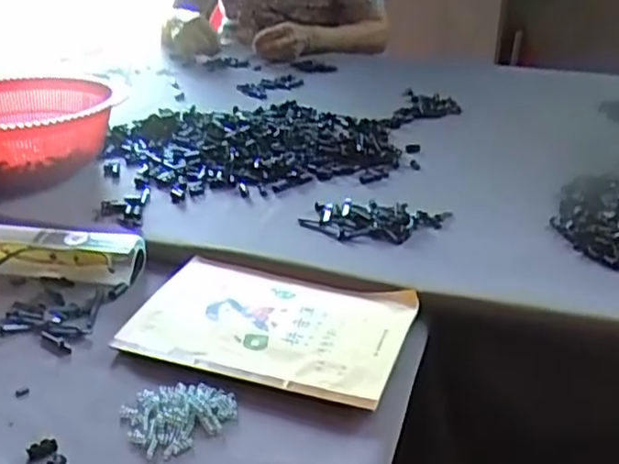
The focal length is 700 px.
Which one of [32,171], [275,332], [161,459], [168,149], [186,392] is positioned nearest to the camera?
[161,459]

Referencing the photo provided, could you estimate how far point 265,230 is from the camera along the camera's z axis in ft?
2.348

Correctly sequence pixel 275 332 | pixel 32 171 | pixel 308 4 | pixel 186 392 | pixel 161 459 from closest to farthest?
pixel 161 459, pixel 186 392, pixel 275 332, pixel 32 171, pixel 308 4

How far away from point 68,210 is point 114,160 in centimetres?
14.5

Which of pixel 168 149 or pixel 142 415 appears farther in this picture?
pixel 168 149

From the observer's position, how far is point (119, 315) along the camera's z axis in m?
0.588

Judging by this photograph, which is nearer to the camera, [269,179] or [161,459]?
[161,459]

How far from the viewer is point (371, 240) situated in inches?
26.66

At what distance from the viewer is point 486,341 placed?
2.021 ft

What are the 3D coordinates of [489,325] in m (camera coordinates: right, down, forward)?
(0.152, 0.079, 0.598)

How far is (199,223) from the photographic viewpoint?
2.404ft

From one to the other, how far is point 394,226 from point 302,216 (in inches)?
4.14

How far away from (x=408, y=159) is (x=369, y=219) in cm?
21.1

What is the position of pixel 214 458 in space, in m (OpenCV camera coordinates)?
(-0.060, 0.143, 0.438)

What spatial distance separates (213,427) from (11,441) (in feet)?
0.435

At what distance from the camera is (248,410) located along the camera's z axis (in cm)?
47.4

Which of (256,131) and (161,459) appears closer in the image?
(161,459)

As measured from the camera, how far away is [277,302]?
0.579m

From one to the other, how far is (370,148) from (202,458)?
530 mm

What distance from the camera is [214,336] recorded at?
533 millimetres

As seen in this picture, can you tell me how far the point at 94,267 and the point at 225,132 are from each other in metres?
0.336

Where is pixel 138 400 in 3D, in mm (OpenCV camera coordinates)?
(-120, 117, 482)

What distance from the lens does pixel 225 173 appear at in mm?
824
